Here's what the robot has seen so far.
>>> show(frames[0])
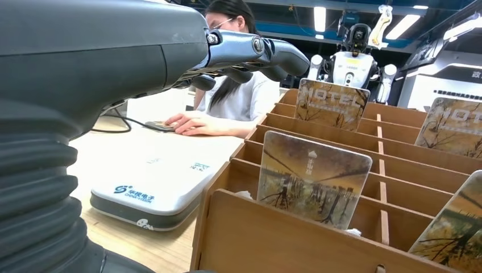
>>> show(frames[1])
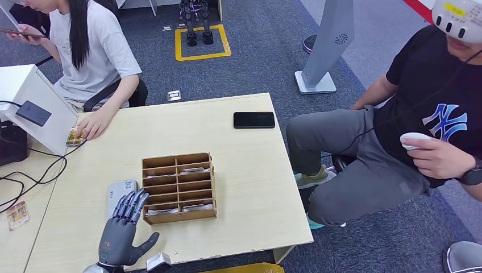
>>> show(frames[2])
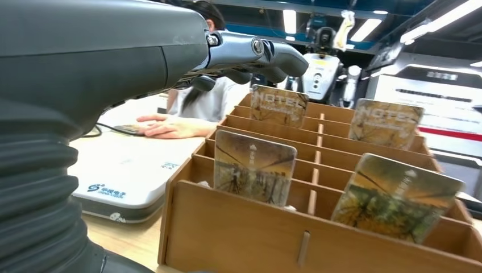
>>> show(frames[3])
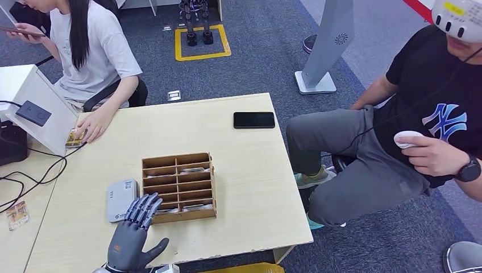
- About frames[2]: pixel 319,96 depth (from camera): 200 cm
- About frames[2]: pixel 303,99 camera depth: 24 cm
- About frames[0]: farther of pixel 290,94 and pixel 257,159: pixel 290,94
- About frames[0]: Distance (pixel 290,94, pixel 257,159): 11 cm
